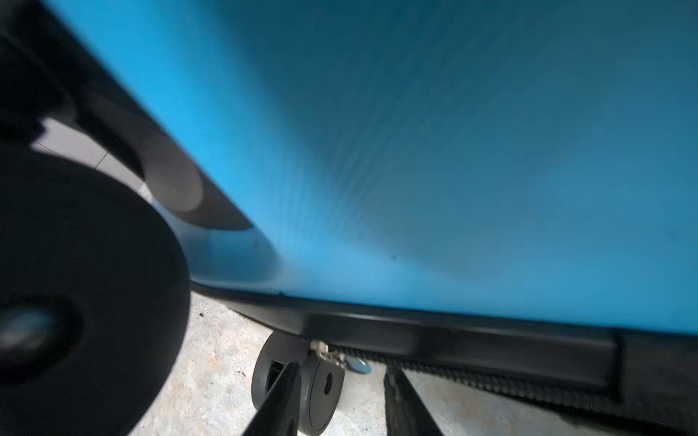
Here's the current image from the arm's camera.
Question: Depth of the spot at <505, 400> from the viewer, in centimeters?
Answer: 15.3

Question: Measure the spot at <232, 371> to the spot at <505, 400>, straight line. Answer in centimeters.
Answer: 21.3

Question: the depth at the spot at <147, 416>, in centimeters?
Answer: 23.5

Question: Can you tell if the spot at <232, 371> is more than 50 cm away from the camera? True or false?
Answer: false

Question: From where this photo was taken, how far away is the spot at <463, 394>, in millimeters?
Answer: 160

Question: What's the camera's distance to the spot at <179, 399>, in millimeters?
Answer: 231

